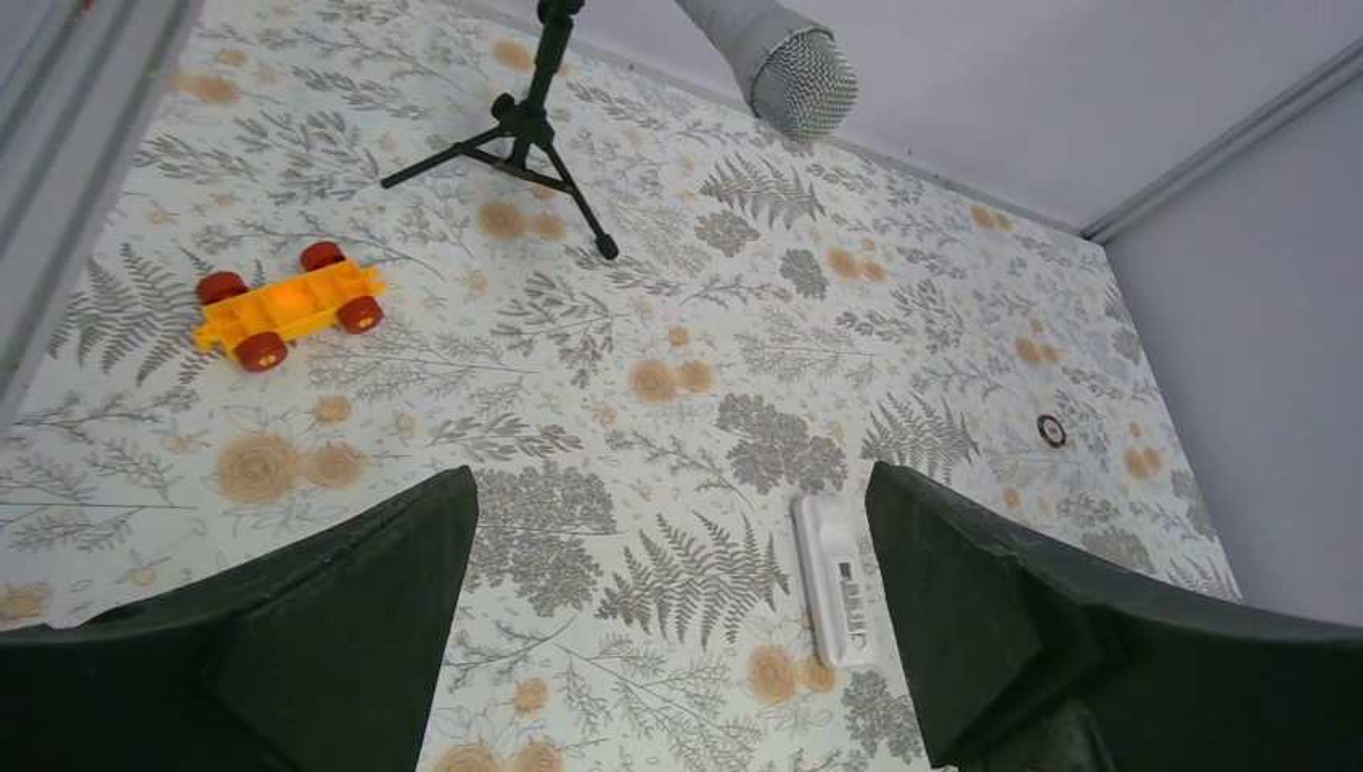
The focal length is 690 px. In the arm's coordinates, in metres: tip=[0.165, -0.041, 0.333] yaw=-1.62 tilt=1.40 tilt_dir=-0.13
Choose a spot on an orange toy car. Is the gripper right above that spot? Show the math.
Orange toy car: pixel (262, 317)
Spot straight below the gripper: (450, 666)
Gap right in the image ≈ -0.149 m
Gap up in the image ≈ 0.192 m
Image right, in the arm's axes = (cos(yaw), sin(yaw)) = (cos(-1.62), sin(-1.62)) = (-0.049, -0.999)
Image up, in the arm's axes = (-sin(yaw), cos(yaw)) = (0.999, -0.049)
Move = gap right × image right + gap up × image up = -0.149 × (-0.049, -0.999) + 0.192 × (0.999, -0.049) = (0.199, 0.139) m
Goal = tip + move = (0.165, -0.041) + (0.199, 0.139) = (0.364, 0.098) m
Length of the move = √(0.199² + 0.139²) = 0.243 m
Lined up (within 0.02 m)? 0.243 ≥ 0.02, so no
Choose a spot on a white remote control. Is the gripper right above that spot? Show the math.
White remote control: pixel (830, 562)
Spot straight below the gripper: (450, 666)
Gap right in the image ≈ 0.264 m
Gap up in the image ≈ 0.087 m
Image right, in the arm's axes = (cos(yaw), sin(yaw)) = (cos(-1.62), sin(-1.62)) = (-0.049, -0.999)
Image up, in the arm's axes = (-sin(yaw), cos(yaw)) = (0.999, -0.049)
Move = gap right × image right + gap up × image up = 0.264 × (-0.049, -0.999) + 0.087 × (0.999, -0.049) = (0.074, -0.268) m
Goal = tip + move = (0.165, -0.041) + (0.074, -0.268) = (0.239, -0.309) m
Length of the move = √(0.074² + (-0.268)²) = 0.278 m
Lined up (within 0.02 m)? 0.278 ≥ 0.02, so no
